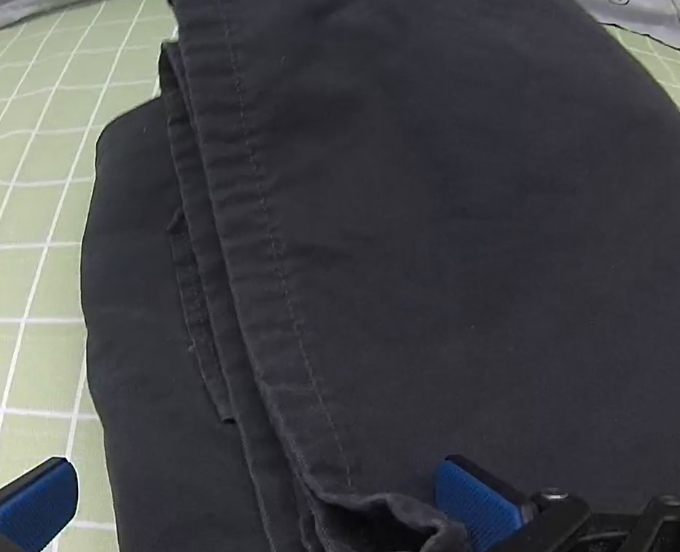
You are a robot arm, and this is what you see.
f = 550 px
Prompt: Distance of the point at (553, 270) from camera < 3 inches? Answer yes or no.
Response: No

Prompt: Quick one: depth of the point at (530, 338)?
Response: Depth: 6.7 inches.

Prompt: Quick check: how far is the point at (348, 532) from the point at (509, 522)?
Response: Roughly 1.9 inches in a straight line.

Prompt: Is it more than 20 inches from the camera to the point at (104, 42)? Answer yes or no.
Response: No

